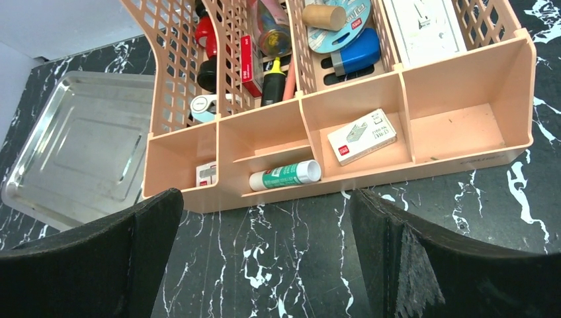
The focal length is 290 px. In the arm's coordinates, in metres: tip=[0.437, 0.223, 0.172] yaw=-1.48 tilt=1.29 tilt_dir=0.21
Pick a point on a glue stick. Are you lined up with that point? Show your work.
Glue stick: at (302, 172)
Spot straight below the gripper: (330, 234)
Offset right in the picture ≈ -0.007 m
Offset up in the picture ≈ 0.044 m
Picture right, in the arm's axes = (cos(yaw), sin(yaw)) = (cos(-1.48), sin(-1.48)) = (0.091, -0.996)
Picture up, in the arm's axes = (-sin(yaw), cos(yaw)) = (0.996, 0.091)
Move = offset right · picture right + offset up · picture up = -0.007 · (0.091, -0.996) + 0.044 · (0.996, 0.091) = (0.043, 0.011) m
Target = tip + move = (0.437, 0.223) + (0.043, 0.011) = (0.480, 0.234) m
Length of the move = √(0.043² + 0.011²) = 0.044 m
Lined up (within 0.02 m)? 0.044 ≥ 0.02, so no
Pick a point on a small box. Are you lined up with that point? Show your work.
Small box: at (368, 134)
Spot straight below the gripper: (330, 234)
Offset right in the picture ≈ 0.051 m
Offset up in the picture ≈ 0.079 m
Picture right, in the arm's axes = (cos(yaw), sin(yaw)) = (cos(-1.48), sin(-1.48)) = (0.091, -0.996)
Picture up, in the arm's axes = (-sin(yaw), cos(yaw)) = (0.996, 0.091)
Move = offset right · picture right + offset up · picture up = 0.051 · (0.091, -0.996) + 0.079 · (0.996, 0.091) = (0.083, -0.044) m
Target = tip + move = (0.437, 0.223) + (0.083, -0.044) = (0.520, 0.179) m
Length of the move = √(0.083² + (-0.044)²) = 0.094 m
Lined up (within 0.02 m)? 0.094 ≥ 0.02, so no
